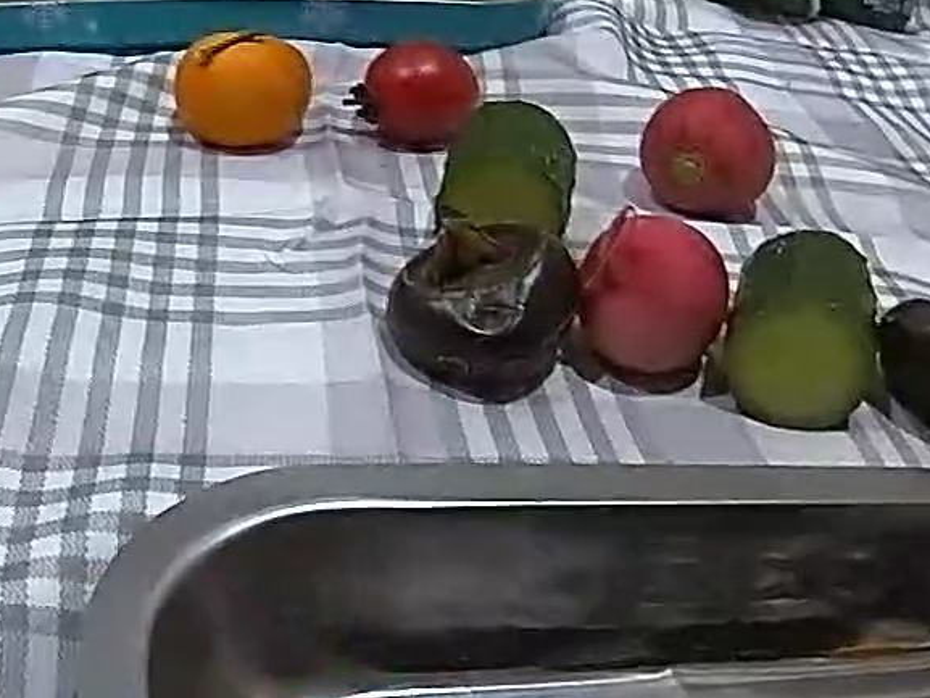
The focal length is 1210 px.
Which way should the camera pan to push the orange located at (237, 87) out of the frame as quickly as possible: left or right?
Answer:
Right
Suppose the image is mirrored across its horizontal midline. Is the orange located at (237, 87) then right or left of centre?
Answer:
Left
